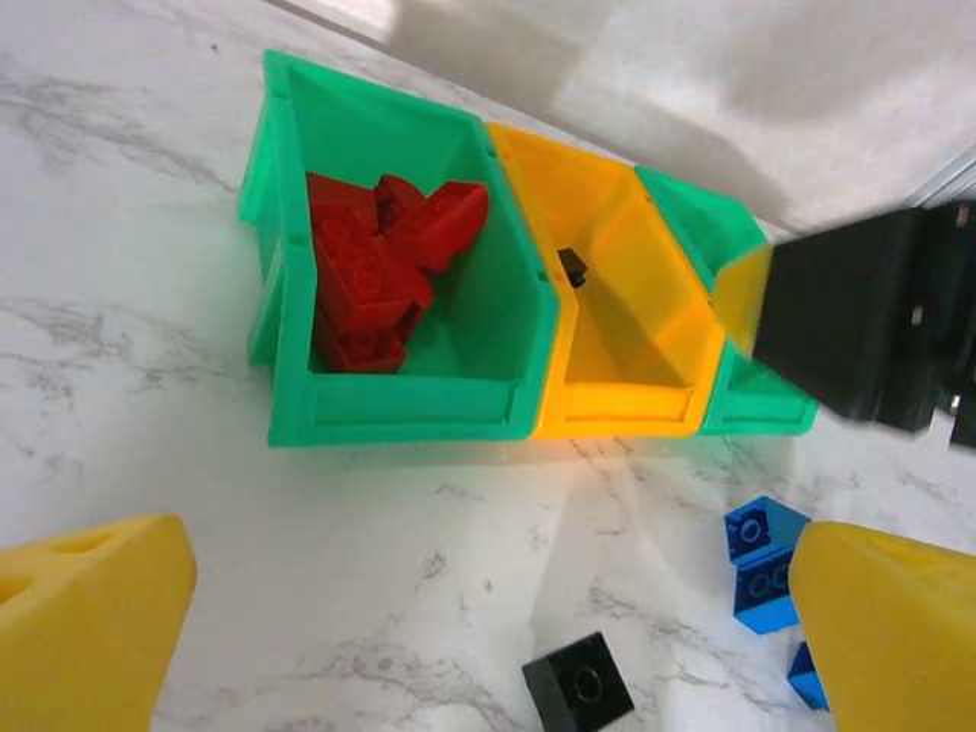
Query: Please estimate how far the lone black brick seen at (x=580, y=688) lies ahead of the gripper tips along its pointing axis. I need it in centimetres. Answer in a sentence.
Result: The forward distance from the fingertips along the tool axis to the lone black brick seen at (x=580, y=688) is 7.1 cm.
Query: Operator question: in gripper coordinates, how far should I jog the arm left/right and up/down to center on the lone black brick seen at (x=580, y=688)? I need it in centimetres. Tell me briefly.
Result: Shift 3.5 cm right and 15.2 cm down.
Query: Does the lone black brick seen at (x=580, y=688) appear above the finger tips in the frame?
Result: No.
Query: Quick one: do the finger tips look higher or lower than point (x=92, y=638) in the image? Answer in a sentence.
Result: In the image, the finger tips appear higher than point (x=92, y=638).
